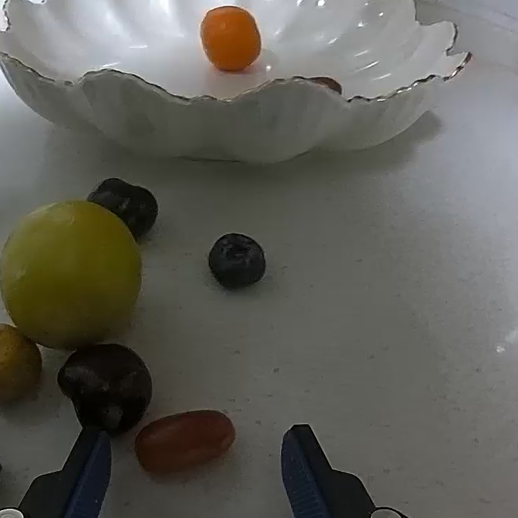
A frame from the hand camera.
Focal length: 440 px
**Question:** What's the grasp width for the red grape in mm? Reply in plain English.
**Answer:** Width-wise, the red grape comes in at 17mm.

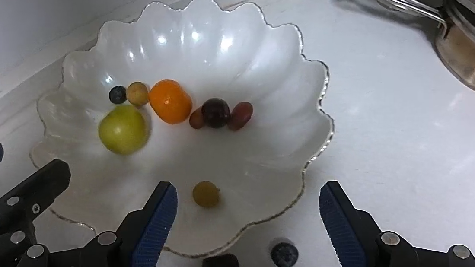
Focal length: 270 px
**Question:** What's the grasp width for the small yellow-brown round fruit near x=205, y=194 in mm? Reply in plain English.
**Answer:** Width-wise, the small yellow-brown round fruit near x=205, y=194 comes in at 24mm.

